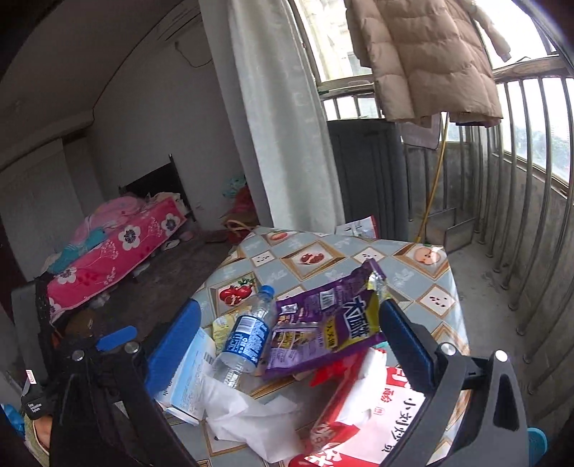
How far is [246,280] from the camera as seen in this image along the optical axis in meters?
0.549

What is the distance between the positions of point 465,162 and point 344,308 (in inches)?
64.16

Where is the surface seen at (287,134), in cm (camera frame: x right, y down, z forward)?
(0.2, -48.2, 90.5)

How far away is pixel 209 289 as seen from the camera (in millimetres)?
544

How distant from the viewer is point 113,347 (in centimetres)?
17.4

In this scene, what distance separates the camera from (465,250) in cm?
104.1

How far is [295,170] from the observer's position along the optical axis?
0.979 metres

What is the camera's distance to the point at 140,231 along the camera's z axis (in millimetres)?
1782

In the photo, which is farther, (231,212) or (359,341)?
(231,212)

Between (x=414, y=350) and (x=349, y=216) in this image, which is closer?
(x=414, y=350)

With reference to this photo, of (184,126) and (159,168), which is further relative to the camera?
(159,168)

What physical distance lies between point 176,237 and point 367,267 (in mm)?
2467

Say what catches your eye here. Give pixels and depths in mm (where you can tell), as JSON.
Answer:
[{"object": "red-and-white bag", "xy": [362, 424]}, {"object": "bottle", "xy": [245, 338], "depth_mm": 305}]

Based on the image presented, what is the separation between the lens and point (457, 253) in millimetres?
1052

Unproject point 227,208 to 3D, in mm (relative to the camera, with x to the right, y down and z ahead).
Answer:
(-599, -335, 2151)

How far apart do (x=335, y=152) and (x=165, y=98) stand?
202.2 cm

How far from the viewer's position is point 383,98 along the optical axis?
0.628 metres

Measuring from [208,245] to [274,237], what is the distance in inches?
60.24
